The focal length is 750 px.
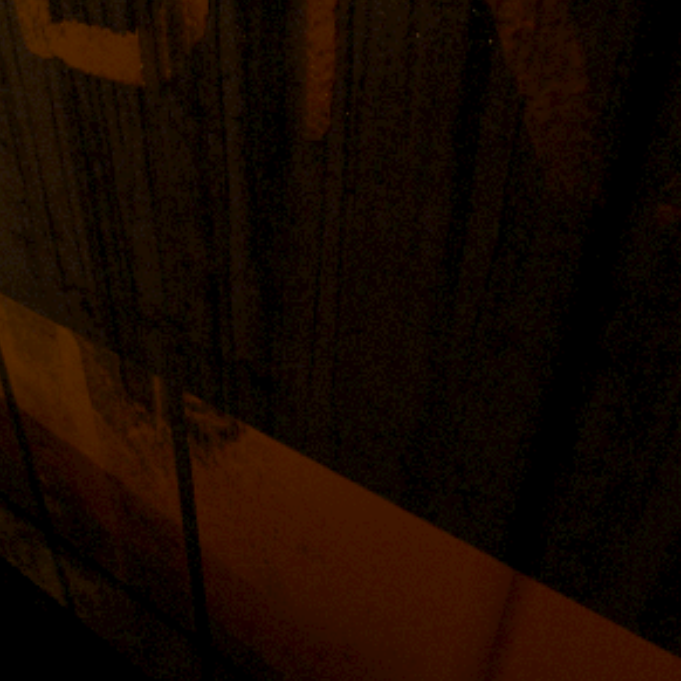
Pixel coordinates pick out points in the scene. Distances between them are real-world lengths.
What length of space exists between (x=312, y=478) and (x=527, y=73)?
92cm

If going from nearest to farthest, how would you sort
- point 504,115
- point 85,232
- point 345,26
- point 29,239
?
point 504,115
point 345,26
point 85,232
point 29,239

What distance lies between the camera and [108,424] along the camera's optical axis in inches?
78.3

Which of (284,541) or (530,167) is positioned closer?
(530,167)

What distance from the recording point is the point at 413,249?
1.14 m

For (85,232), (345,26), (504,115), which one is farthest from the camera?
(85,232)

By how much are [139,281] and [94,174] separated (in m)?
0.23

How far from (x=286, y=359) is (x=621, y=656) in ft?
2.57

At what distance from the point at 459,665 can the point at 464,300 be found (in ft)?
2.80

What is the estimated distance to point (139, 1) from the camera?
1245 millimetres

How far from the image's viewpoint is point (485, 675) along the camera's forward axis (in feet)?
4.93

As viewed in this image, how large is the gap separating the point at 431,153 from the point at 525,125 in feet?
0.46

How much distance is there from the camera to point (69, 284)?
178 centimetres

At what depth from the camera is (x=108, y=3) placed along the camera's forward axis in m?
1.29

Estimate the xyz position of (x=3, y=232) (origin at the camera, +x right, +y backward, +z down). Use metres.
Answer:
(-0.84, -1.86, -0.26)

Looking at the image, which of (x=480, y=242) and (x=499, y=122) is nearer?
(x=499, y=122)

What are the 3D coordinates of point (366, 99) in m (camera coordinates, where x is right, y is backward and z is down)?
(0.03, -1.07, -0.33)

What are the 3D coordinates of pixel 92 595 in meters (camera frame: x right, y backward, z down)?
(-0.92, -2.69, 0.95)

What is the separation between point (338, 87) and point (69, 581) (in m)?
2.36

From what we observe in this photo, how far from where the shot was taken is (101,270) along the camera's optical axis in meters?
1.67

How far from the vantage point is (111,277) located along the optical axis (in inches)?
65.3

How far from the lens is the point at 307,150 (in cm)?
118

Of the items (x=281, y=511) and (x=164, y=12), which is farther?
(x=281, y=511)
